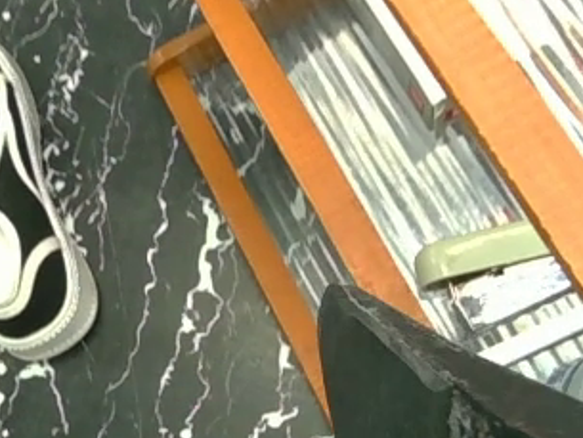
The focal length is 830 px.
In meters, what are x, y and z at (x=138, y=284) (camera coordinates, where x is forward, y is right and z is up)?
(0.550, -0.103, -0.044)

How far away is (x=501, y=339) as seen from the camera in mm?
347

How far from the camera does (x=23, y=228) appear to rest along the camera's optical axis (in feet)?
1.636

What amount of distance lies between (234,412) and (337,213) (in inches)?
7.60

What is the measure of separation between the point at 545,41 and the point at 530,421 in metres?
0.240

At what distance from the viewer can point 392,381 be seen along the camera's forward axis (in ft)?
0.373

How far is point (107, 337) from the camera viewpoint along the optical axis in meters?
0.543

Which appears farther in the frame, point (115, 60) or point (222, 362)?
point (115, 60)

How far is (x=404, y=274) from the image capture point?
0.377 meters

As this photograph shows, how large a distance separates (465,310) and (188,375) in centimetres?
23.1

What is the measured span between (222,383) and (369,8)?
0.258 metres

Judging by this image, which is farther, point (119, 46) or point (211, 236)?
point (119, 46)

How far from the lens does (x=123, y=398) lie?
531 mm

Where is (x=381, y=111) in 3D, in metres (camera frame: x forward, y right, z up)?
(0.492, 0.049, 0.061)

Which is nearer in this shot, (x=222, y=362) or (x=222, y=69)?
(x=222, y=362)

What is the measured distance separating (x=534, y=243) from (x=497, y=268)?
0.017m

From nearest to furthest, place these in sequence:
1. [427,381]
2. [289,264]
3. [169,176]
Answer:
[427,381] < [289,264] < [169,176]

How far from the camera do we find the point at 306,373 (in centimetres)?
52.7

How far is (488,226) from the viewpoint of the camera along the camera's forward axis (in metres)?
0.383

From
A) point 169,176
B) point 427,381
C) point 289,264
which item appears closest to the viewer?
point 427,381

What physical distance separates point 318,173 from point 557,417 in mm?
304

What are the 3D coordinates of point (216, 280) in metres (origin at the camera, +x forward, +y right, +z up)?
(0.546, -0.050, -0.040)

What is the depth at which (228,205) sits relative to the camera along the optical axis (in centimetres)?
53.3
